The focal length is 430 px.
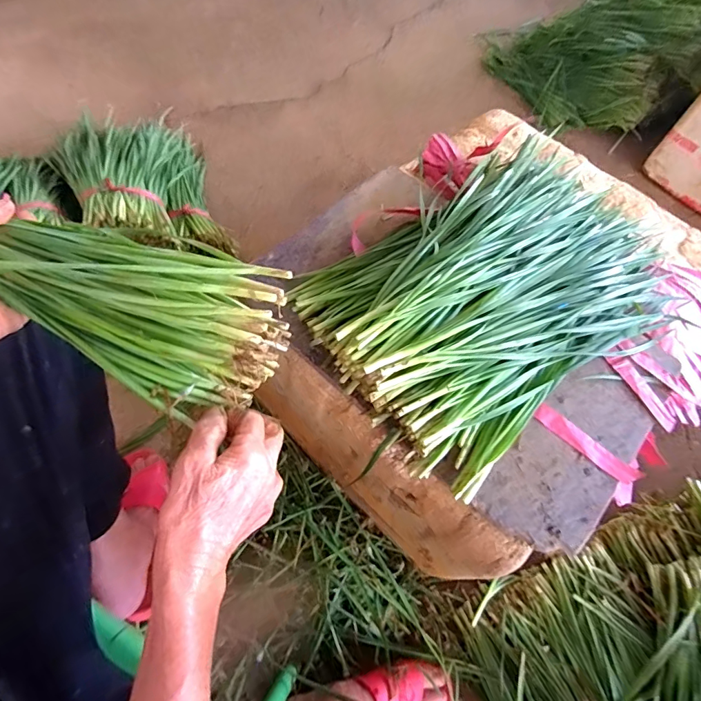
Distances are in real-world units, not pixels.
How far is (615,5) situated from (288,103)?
88.2 centimetres

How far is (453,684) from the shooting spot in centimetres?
56.0

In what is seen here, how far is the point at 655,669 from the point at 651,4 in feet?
4.559

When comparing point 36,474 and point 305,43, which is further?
point 305,43

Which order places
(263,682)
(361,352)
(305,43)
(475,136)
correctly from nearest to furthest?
(361,352), (263,682), (475,136), (305,43)

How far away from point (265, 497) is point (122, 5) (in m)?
1.562

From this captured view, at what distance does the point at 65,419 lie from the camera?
16.36 inches

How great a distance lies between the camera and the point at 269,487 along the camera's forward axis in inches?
12.50

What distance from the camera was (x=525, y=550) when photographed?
394 millimetres

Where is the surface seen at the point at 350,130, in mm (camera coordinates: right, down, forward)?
(-1, -565, 1092)

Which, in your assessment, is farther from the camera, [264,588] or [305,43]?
[305,43]

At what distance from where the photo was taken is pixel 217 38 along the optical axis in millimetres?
1246

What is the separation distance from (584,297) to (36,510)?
0.544 m

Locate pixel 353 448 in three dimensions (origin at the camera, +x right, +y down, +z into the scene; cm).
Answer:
(0.3, 11.0, 47.7)

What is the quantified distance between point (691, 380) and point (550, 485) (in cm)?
24.1

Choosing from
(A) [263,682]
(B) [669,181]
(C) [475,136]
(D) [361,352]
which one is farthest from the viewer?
(B) [669,181]

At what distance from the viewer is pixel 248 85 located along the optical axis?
119.9cm

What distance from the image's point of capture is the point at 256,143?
1046 millimetres

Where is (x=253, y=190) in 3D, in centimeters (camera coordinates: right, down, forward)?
(-22.5, -37.3, 98.8)

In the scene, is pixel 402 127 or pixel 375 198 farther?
pixel 402 127

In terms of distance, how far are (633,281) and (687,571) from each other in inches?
13.15

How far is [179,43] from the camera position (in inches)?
48.13

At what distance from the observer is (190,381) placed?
0.343 m
